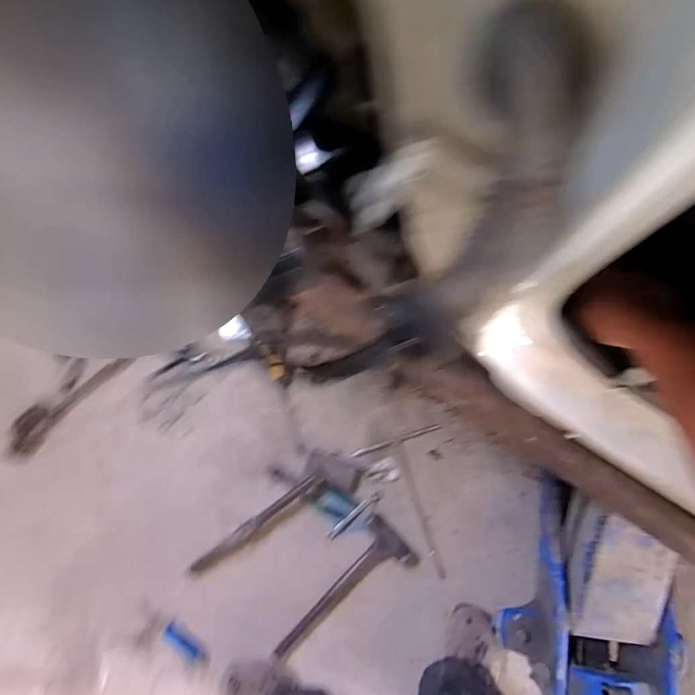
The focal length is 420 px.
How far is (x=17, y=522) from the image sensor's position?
0.988 metres

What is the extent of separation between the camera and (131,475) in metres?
0.971

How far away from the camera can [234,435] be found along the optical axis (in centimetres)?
94.2

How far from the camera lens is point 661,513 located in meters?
0.566

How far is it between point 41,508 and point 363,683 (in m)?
0.827

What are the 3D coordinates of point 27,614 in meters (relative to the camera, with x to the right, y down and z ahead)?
(-0.727, 0.608, 0.956)

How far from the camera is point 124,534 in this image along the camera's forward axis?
0.954m

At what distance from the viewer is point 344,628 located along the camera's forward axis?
0.885 metres

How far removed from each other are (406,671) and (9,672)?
88.2 cm

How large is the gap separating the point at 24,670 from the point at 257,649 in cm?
54.4

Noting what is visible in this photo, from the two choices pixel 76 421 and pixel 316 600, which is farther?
pixel 76 421

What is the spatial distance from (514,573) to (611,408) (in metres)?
0.558

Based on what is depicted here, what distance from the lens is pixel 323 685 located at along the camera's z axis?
860mm

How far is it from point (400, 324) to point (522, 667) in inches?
39.95

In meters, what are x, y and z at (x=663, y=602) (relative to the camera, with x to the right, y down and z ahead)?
(0.510, 0.410, 0.678)

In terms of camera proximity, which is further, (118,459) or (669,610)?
(118,459)

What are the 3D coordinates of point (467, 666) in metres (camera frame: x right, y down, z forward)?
(0.224, 0.595, 0.784)

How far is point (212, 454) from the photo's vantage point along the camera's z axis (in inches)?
37.15

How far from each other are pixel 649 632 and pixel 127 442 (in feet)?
3.541

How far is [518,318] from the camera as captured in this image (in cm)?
42.8

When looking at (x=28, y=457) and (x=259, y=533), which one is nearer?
(x=259, y=533)

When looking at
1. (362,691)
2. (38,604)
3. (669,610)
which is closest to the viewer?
(669,610)

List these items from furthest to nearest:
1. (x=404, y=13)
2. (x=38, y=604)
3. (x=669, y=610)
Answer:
(x=38, y=604)
(x=669, y=610)
(x=404, y=13)
